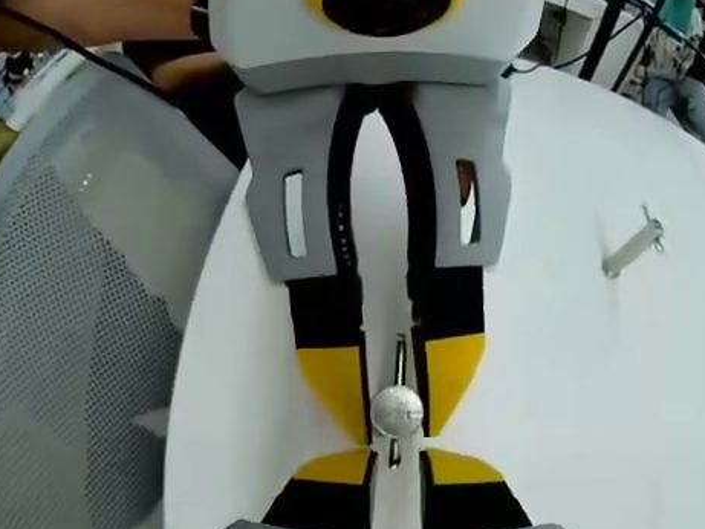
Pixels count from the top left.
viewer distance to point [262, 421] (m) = 0.16
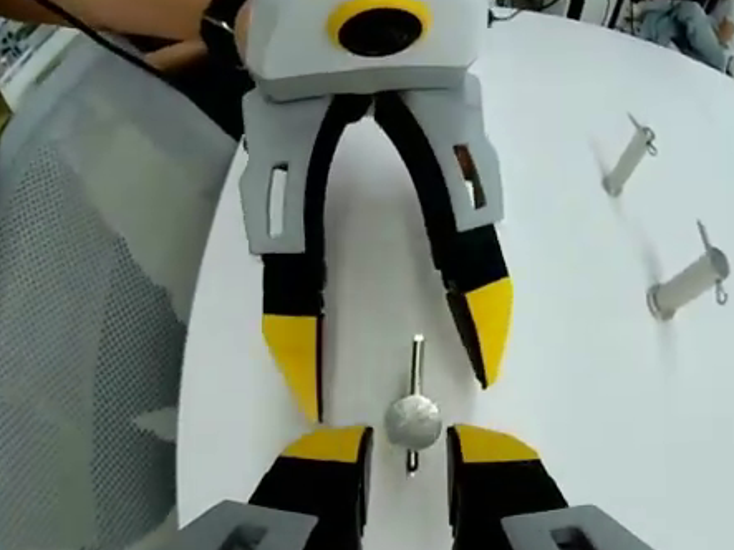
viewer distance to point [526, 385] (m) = 0.17
